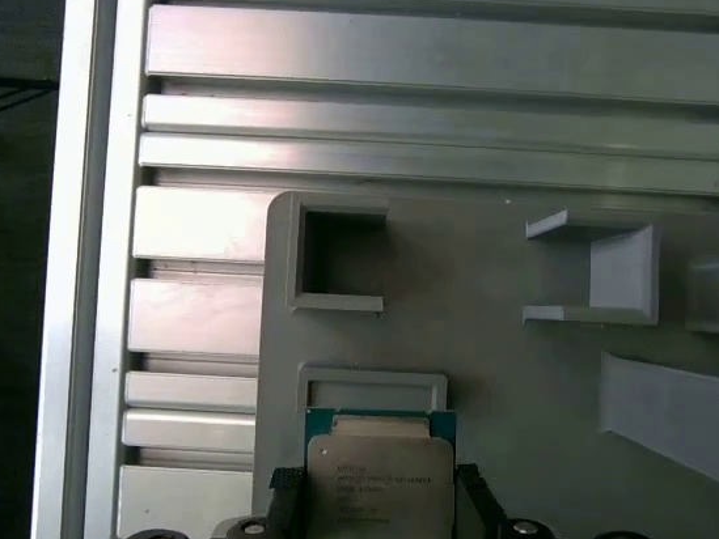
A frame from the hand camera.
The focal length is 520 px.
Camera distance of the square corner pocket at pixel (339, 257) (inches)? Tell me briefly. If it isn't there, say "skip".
About 8.5 in.
